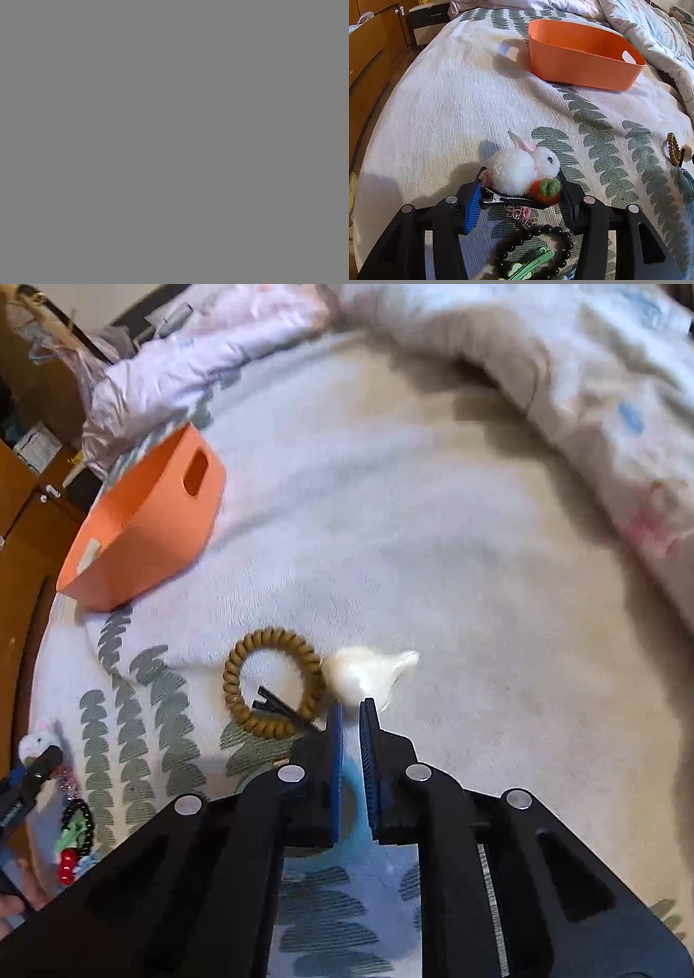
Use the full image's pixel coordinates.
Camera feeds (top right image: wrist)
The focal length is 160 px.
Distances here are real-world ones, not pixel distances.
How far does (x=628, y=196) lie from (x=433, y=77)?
31.5 centimetres

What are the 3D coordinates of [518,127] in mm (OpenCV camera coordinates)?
(-3, -14, 173)

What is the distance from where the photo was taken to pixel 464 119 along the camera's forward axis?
0.166 meters

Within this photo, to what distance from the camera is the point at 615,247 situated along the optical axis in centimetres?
11.0

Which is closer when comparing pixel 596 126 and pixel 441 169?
pixel 441 169

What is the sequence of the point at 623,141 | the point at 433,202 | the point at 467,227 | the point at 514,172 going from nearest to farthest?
the point at 467,227, the point at 514,172, the point at 433,202, the point at 623,141

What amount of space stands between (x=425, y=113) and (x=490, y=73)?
0.109 metres

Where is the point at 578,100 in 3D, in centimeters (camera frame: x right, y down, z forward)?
(7.6, -5.3, 19.4)

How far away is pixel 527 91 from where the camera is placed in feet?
0.671

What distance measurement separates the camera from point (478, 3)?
0.452 metres

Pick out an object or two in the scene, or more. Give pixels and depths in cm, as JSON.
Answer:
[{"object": "rabbit hair clip", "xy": [522, 176], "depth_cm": 9.5}]

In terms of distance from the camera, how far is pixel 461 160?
142mm

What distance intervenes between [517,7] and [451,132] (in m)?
0.583

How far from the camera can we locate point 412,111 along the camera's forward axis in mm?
168

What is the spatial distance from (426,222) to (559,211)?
11.2 cm

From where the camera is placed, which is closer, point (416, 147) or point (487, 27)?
point (416, 147)

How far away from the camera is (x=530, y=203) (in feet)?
0.313

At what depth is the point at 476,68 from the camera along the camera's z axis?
0.215 m
